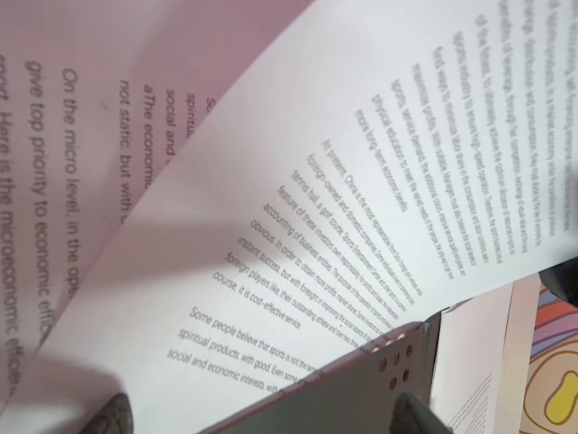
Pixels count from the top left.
Which of the two, point column 288, row 204 or point column 44, row 250, is further from the camera?
point column 288, row 204
What's the z-distance of point column 40, row 119 from the camera? Answer in cm. Round it. Leave out the unit.
7
How far would I have to move to get from point column 288, row 204 to point column 81, row 223 in a straight line? Answer in cm. Round it. Leave out the unit.
6
